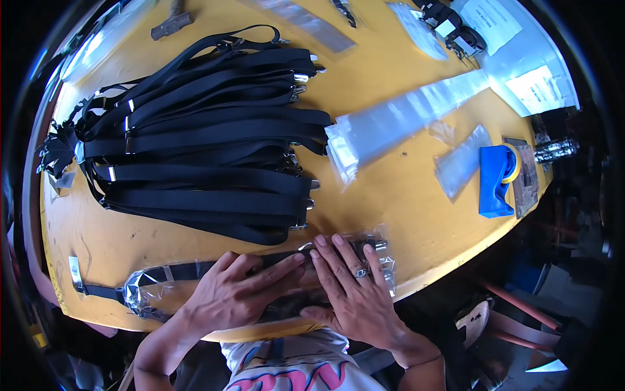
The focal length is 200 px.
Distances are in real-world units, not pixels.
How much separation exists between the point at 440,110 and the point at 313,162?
1.002ft

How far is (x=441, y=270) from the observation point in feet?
1.140

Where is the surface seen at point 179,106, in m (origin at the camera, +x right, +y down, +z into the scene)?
(-0.190, -0.148, 0.221)

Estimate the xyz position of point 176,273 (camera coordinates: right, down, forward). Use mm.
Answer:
(-199, 100, 240)

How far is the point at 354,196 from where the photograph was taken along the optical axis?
287mm

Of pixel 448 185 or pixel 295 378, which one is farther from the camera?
pixel 448 185

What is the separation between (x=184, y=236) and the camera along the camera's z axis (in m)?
0.251

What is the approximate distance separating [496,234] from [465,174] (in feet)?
0.897

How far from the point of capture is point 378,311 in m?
0.235

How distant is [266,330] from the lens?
29.4 centimetres

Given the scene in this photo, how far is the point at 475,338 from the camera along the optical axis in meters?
0.675

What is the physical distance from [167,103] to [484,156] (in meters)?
0.636

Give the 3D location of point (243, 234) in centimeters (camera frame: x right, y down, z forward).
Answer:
(-8.6, 3.6, 25.0)

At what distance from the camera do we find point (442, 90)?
1.051ft

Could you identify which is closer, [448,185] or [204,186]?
[204,186]

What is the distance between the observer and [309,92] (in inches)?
11.18

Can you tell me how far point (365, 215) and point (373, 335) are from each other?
0.178 metres

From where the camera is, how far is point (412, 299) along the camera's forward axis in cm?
104.8

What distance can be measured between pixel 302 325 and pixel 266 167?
26.9cm

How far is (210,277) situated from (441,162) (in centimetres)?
41.9
